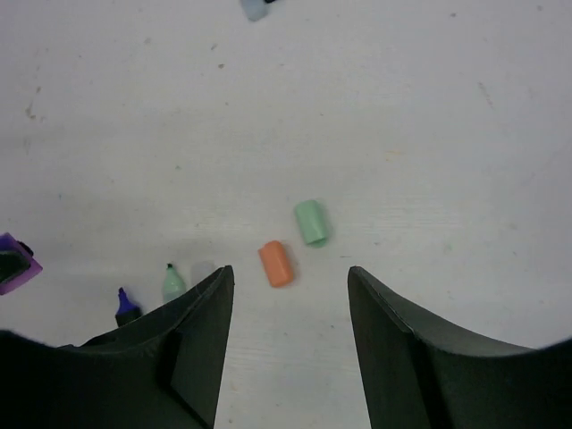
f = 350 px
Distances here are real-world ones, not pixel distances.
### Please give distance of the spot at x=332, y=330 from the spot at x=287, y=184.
5.9 inches

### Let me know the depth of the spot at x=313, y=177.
14.0 inches

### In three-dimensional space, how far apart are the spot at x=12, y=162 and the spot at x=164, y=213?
9.3 inches

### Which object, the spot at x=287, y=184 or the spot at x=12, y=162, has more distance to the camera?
The spot at x=12, y=162

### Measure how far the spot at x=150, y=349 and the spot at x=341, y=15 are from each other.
15.8 inches

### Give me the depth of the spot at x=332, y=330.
13.0 inches

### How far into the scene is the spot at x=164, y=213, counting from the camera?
15.3 inches

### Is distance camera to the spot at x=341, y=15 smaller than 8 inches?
No

